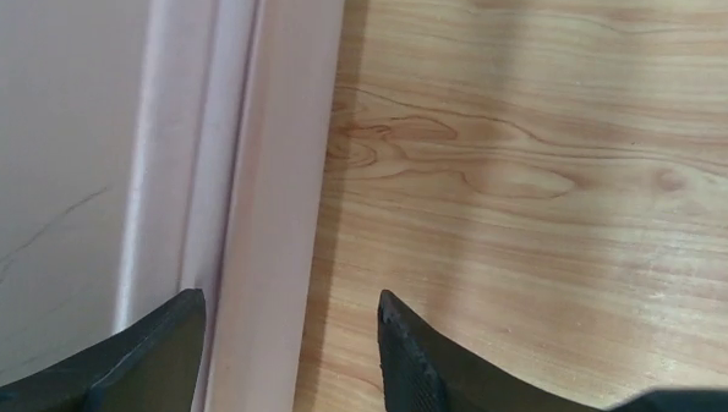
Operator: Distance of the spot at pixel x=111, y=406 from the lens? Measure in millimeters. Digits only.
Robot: 73
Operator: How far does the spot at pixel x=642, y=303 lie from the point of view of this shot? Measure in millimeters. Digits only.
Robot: 211
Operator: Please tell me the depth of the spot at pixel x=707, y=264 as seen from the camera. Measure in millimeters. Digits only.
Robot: 202
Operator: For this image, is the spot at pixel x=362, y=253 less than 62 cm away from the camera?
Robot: Yes
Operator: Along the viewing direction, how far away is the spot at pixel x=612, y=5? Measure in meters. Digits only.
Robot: 0.207
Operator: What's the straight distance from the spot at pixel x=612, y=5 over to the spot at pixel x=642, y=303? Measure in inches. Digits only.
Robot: 4.4
